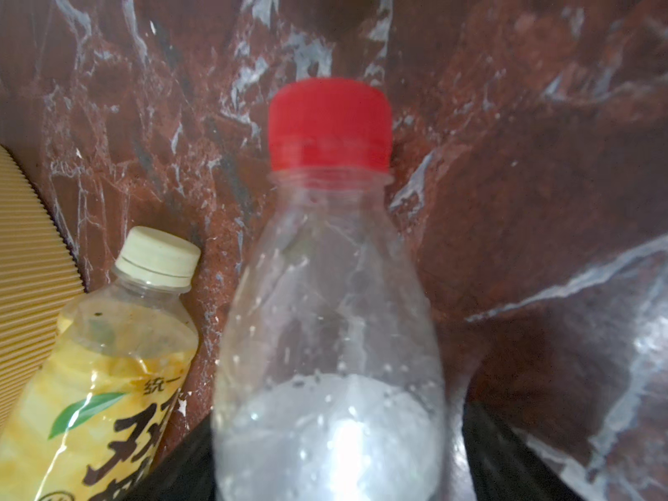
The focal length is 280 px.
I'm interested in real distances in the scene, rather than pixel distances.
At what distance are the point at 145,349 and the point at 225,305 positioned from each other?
0.121ft

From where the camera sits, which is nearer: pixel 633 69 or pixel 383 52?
pixel 633 69

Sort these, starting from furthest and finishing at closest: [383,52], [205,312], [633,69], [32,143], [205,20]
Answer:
1. [32,143]
2. [205,312]
3. [205,20]
4. [383,52]
5. [633,69]

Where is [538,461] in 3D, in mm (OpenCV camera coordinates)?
(48, 46, 63)

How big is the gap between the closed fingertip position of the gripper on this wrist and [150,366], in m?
0.083

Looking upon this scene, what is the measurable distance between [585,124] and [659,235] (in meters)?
0.031

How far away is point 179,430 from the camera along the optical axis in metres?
0.186

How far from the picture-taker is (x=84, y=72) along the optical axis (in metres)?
0.173

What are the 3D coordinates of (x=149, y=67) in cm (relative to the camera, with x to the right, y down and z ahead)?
(-9.1, -8.5, 14.5)

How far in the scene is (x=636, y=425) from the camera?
73mm

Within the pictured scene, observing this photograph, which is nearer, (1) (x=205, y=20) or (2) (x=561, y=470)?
(2) (x=561, y=470)

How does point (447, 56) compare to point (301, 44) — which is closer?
point (447, 56)

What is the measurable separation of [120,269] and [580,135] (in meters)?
0.169

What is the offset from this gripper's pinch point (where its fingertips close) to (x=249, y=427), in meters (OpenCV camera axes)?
(-0.023, -0.012, -0.026)

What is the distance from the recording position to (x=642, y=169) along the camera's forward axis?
2.59 inches

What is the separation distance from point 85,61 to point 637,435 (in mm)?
289

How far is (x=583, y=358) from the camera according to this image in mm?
77

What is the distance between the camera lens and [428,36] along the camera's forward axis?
0.084 m

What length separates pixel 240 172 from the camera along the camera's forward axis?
128 mm

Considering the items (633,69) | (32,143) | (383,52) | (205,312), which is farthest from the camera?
(32,143)

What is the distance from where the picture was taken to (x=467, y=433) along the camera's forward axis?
0.288 feet

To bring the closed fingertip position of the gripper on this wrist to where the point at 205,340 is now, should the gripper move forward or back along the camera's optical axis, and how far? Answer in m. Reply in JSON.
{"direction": "forward", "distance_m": 0.065}

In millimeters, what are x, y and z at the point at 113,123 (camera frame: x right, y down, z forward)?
(-125, -68, 167)

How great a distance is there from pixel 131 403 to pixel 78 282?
0.490 feet

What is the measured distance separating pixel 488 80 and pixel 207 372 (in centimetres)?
18.0

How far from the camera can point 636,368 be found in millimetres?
72

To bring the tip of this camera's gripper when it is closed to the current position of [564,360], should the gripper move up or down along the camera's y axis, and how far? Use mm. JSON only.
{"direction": "up", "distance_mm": 21}
